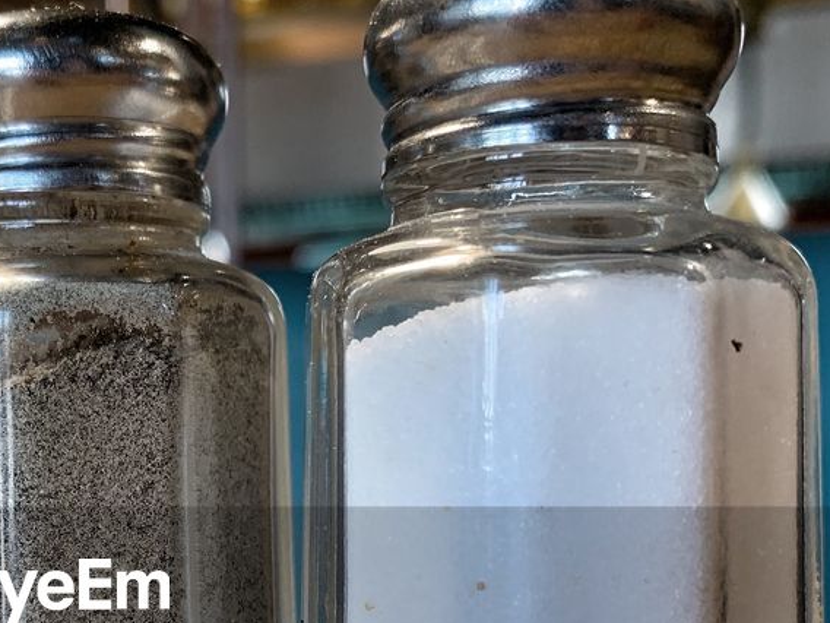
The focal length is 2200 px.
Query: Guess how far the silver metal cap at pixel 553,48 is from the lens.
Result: 17.6 centimetres
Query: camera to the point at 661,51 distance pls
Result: 17.8 centimetres
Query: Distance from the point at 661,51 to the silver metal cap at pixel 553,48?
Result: 0.9 centimetres
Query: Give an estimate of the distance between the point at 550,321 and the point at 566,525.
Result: 1.6 centimetres
